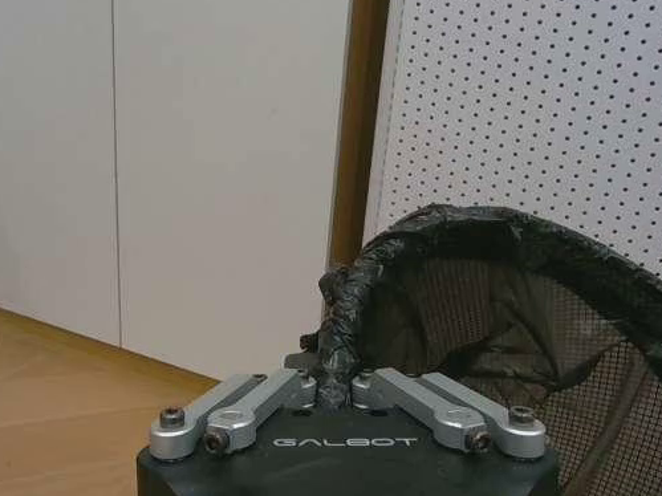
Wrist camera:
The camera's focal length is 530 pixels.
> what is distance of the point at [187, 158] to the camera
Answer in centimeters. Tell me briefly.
Somewhere near 80.6 cm.
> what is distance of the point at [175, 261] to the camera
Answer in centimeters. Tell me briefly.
Somewhere near 86.6 cm.
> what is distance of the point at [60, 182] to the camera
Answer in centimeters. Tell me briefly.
Somewhere near 91.2 cm.
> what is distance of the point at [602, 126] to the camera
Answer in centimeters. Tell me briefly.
Somewhere near 58.0 cm.
